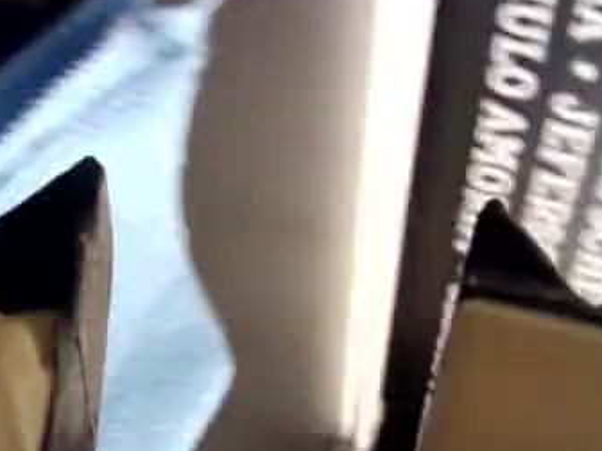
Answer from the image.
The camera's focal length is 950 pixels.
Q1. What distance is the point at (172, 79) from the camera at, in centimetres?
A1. 21.5 centimetres

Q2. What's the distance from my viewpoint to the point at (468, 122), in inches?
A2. 26.0 inches

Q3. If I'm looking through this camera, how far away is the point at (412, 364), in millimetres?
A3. 862 millimetres

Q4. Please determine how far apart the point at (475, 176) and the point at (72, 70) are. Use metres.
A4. 0.533 metres

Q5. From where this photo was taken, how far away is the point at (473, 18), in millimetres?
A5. 603 millimetres

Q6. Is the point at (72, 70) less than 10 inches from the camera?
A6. yes

